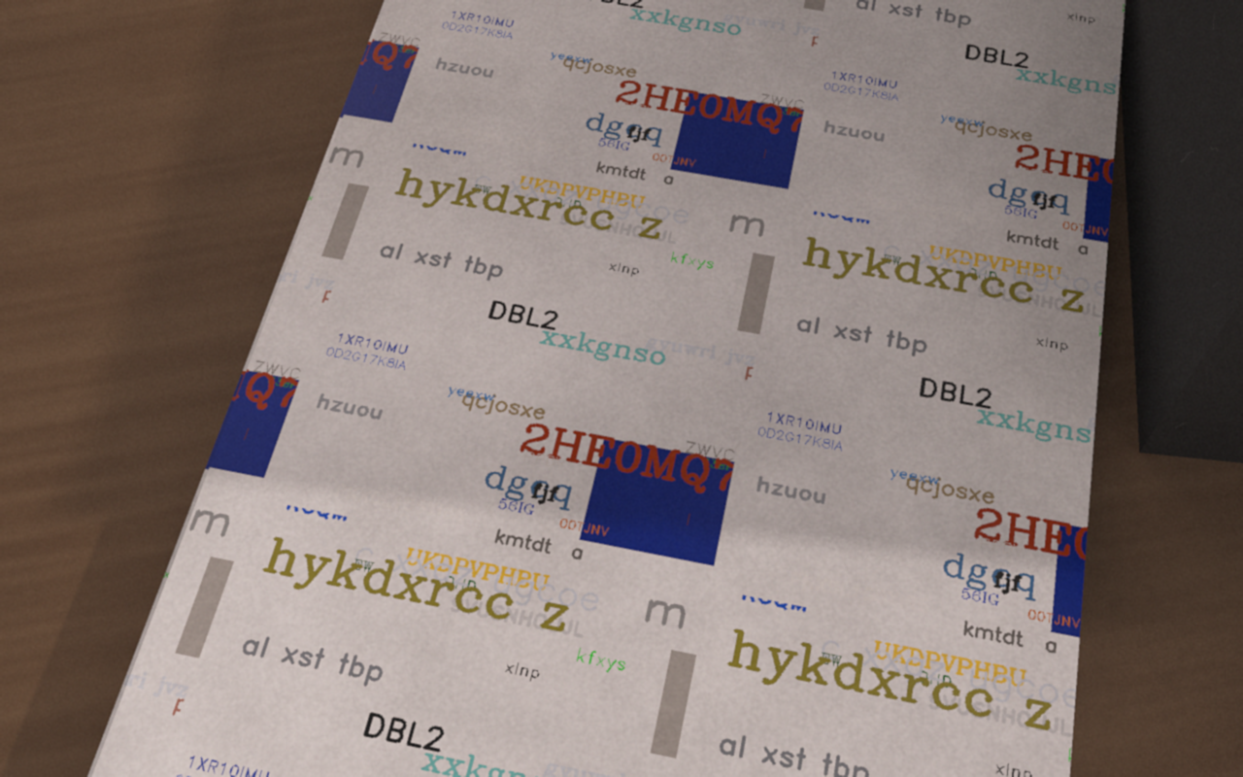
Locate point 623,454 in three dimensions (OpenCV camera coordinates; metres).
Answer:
(0.000, 0.010, 0.238)

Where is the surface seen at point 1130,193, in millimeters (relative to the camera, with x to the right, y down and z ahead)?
(93, -36, 274)

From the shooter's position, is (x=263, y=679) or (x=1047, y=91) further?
(x=1047, y=91)

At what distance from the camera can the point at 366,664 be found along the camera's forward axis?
0.222 meters

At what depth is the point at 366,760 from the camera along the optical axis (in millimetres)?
215

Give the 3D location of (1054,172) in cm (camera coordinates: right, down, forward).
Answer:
(7.6, -3.8, 26.4)

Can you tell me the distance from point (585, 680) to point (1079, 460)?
85mm

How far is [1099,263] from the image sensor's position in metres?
0.255

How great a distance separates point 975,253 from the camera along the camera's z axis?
256 millimetres

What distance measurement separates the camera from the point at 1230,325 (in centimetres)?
21.6

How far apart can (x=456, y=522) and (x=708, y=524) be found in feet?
0.128

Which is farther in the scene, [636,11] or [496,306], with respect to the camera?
[636,11]

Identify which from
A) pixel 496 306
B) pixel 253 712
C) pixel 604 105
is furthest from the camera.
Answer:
pixel 604 105

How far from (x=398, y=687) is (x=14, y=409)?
0.090 meters

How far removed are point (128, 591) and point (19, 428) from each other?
38 millimetres

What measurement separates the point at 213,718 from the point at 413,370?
0.207ft

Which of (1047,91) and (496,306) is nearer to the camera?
(496,306)

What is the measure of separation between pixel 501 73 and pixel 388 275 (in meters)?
0.047

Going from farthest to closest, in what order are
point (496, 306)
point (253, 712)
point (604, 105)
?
point (604, 105)
point (496, 306)
point (253, 712)

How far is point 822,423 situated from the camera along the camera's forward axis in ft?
0.789

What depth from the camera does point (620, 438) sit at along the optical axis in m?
0.239

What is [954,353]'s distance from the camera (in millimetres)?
247

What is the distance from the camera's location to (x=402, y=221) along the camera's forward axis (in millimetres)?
260
